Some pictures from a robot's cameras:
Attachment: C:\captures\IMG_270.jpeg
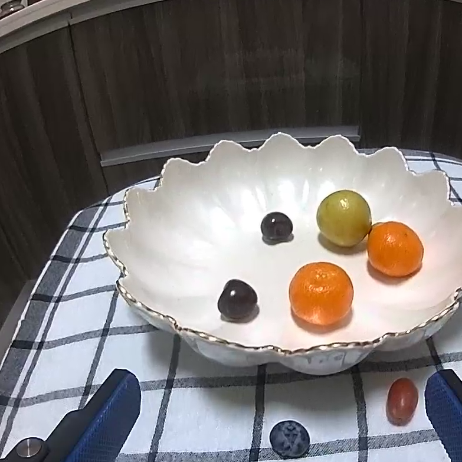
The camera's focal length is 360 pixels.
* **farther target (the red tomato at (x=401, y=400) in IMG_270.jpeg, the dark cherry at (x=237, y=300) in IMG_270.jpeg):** the dark cherry
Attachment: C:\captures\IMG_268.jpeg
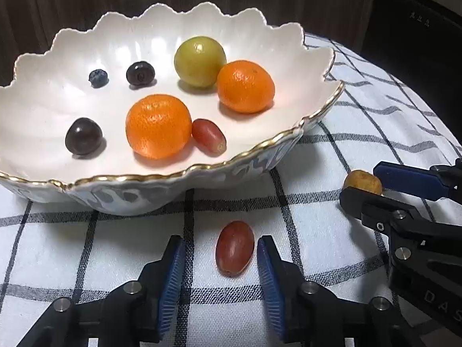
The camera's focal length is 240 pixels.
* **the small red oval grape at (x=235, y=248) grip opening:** 0.8 in
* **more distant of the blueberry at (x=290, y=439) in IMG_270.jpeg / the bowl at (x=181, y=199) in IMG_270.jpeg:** the bowl
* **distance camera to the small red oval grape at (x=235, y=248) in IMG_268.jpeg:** 4.6 in
